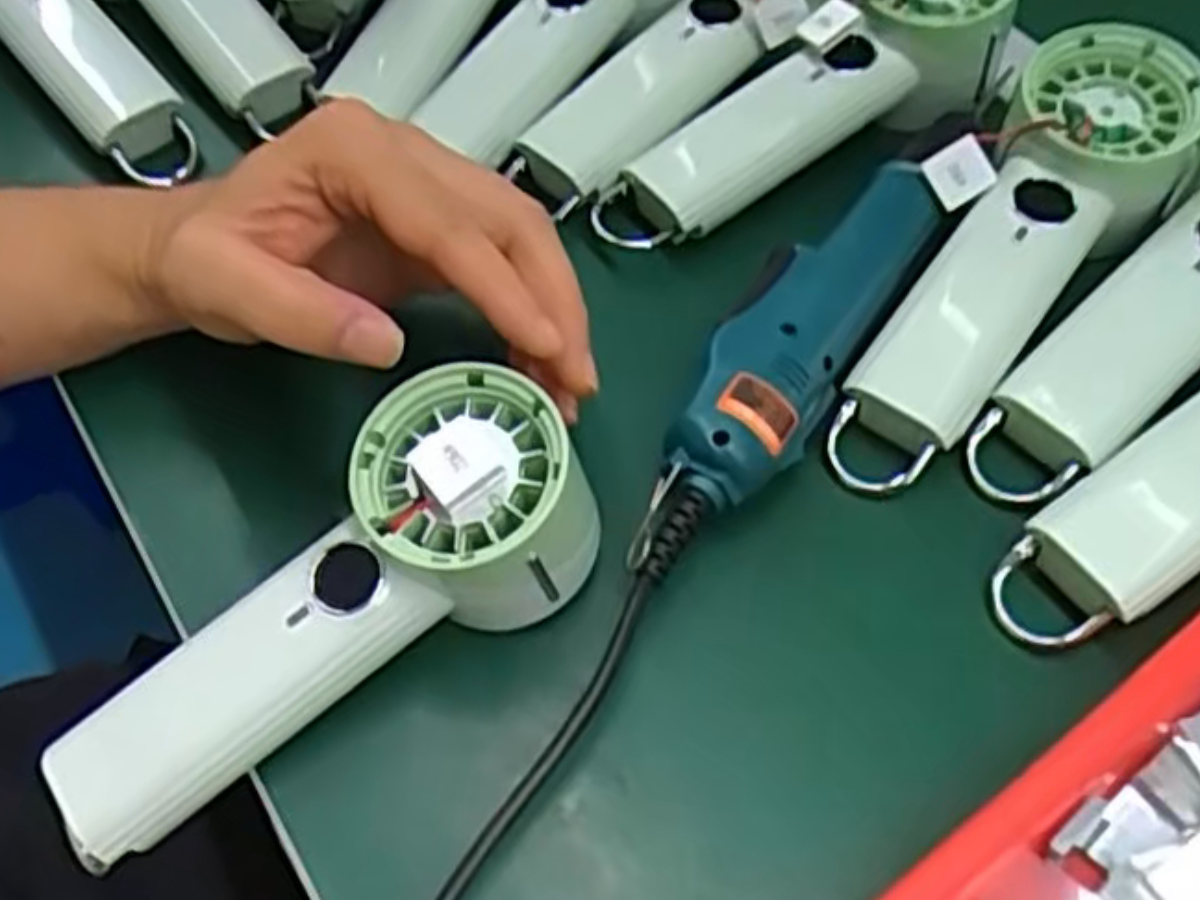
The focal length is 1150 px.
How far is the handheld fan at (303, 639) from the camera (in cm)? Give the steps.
Endpoints: (40, 774), (581, 461)
True size ≈ 18.4 cm
Size in pixels = sqrt((581 - 40)^2 + (774 - 461)^2) = 625 px
Distance from the camera = focal length * true size / size in pixels = 1150 * 18.4 / 625 = 33.9 cm
